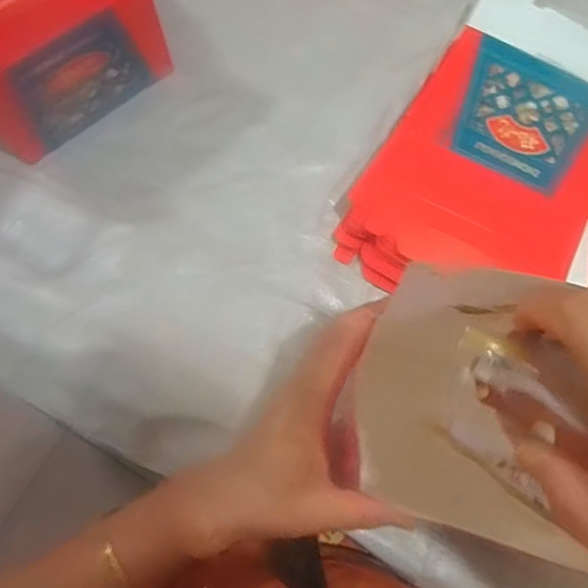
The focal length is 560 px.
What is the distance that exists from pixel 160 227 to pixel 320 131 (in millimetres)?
172

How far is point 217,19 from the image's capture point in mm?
538

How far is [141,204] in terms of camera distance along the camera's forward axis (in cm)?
50.3

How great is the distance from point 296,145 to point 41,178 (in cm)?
23.9

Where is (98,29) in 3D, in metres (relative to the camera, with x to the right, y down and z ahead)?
(-0.156, -0.210, 0.426)

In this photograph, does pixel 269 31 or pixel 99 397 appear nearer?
pixel 99 397

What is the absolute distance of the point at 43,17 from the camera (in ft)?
1.381

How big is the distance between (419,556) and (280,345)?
18.2cm

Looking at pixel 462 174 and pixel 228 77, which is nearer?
pixel 462 174

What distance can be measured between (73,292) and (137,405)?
0.109 metres

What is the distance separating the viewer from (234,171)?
1.663ft

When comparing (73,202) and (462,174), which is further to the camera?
(73,202)

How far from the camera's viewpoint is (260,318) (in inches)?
18.73

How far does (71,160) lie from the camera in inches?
20.33

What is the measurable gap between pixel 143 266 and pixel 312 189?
0.533 ft

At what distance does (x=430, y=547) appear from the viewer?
43.2cm

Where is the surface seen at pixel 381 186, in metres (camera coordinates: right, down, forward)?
(0.070, -0.088, 0.449)

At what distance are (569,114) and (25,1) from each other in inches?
17.79

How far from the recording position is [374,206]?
451 millimetres

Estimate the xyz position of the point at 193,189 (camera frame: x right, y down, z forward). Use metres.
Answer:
(-0.091, -0.096, 0.502)

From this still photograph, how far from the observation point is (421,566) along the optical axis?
43.2 centimetres
